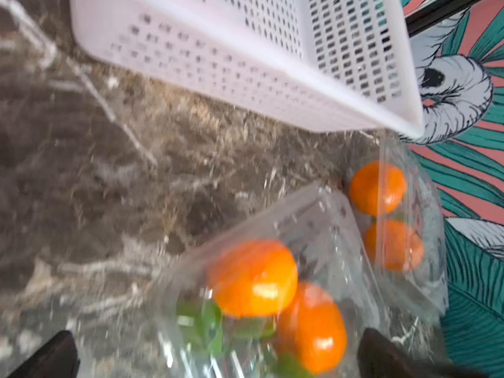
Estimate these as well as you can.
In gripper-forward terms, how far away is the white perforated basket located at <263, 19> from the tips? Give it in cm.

About 30.4 cm.

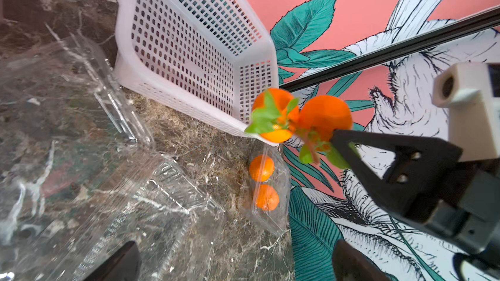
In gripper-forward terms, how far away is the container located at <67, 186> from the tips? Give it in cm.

About 10.5 cm.

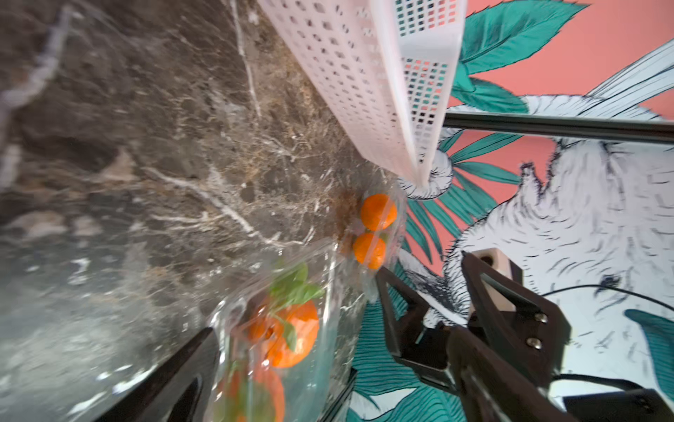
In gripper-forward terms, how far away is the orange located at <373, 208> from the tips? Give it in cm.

About 29.3 cm.

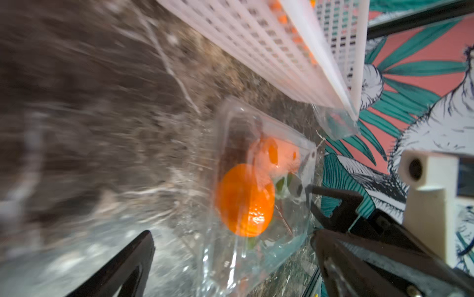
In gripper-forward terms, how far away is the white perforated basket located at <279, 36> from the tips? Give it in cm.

About 7.4 cm.

